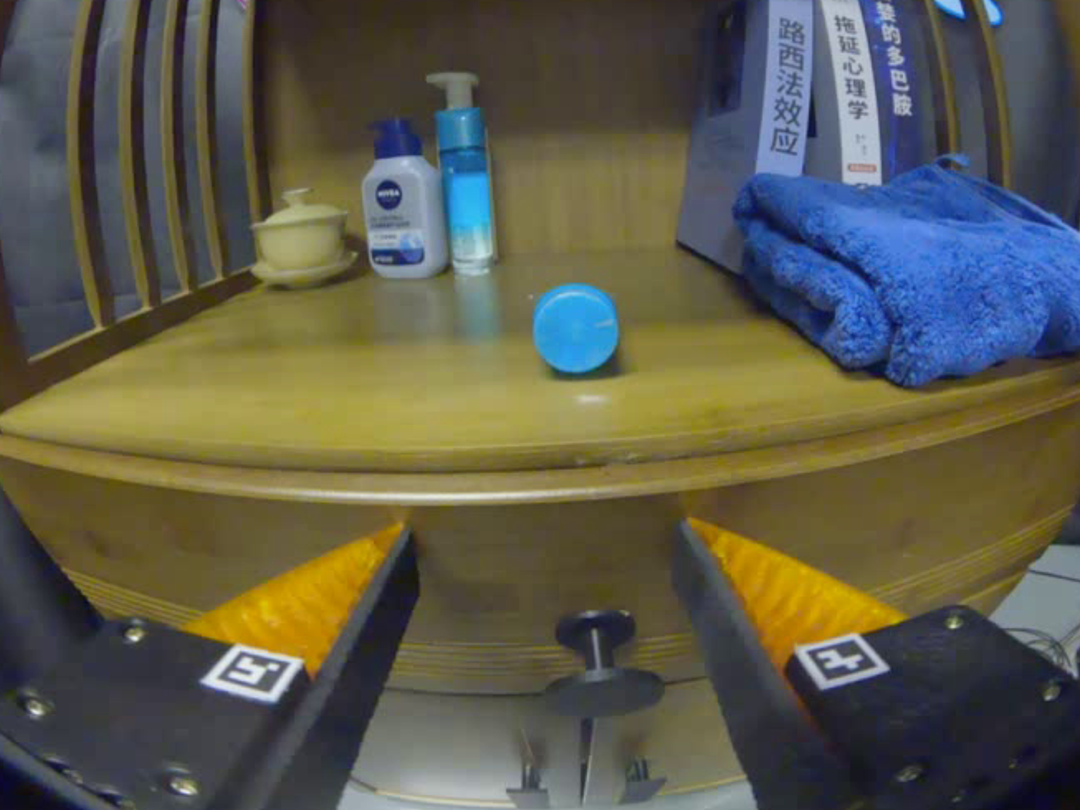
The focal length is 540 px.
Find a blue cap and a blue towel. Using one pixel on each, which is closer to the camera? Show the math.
Blue cap: at (573, 316), depth ≈ 19.9 cm
Blue towel: at (925, 275), depth ≈ 15.2 cm
Comparison: 15.2 < 19.9
Closer: blue towel
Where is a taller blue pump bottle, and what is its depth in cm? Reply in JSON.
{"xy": [462, 138], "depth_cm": 38.5}
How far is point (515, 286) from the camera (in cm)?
36.2
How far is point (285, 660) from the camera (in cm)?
6.7
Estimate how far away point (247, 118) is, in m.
0.411
